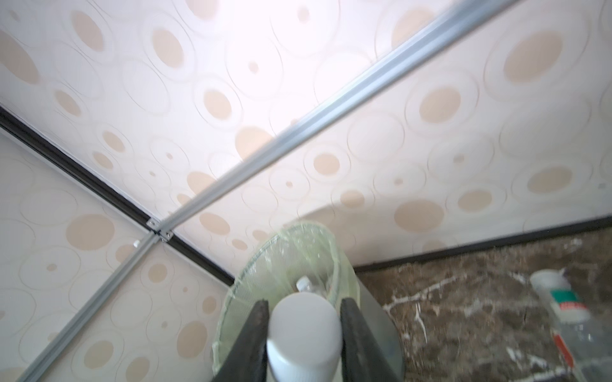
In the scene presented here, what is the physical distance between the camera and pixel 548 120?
328 millimetres

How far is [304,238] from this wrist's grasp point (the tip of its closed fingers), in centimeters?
35.2

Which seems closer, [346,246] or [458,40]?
[458,40]

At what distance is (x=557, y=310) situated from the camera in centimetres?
31.0

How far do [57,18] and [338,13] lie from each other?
0.507 metres

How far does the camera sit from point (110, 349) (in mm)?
591

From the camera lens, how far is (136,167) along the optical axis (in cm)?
60.5

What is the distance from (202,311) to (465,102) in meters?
0.970

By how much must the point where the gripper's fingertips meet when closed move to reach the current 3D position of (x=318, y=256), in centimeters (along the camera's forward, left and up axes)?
(37.6, -3.0, -8.8)

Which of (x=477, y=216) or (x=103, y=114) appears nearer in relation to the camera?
(x=477, y=216)

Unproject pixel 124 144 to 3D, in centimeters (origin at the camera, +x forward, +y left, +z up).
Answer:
(55.8, 47.2, 10.9)

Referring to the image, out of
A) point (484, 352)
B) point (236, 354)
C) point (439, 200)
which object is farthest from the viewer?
point (439, 200)

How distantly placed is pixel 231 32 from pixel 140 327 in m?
0.806

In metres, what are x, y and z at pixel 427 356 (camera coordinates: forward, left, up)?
(0.403, -0.229, -0.296)

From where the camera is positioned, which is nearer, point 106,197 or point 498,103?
point 498,103

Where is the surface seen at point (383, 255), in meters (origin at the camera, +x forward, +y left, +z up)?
(0.607, -0.221, -0.175)

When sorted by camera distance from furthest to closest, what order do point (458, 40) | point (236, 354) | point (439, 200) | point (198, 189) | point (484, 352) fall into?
point (198, 189) → point (439, 200) → point (484, 352) → point (458, 40) → point (236, 354)

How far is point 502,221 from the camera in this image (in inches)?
18.04

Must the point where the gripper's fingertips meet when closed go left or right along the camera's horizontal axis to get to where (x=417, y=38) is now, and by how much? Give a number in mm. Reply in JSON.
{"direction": "right", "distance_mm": 145}

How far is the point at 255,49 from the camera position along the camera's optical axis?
35.1 centimetres

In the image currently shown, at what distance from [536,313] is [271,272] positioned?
0.475 meters

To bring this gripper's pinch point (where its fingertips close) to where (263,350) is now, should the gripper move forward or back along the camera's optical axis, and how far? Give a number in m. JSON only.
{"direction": "back", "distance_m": 0.021}

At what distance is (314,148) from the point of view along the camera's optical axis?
45.0cm

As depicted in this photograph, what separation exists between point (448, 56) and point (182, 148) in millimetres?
557

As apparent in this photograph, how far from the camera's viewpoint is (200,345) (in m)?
0.761

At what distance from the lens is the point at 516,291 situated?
38.6 centimetres

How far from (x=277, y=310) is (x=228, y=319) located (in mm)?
396
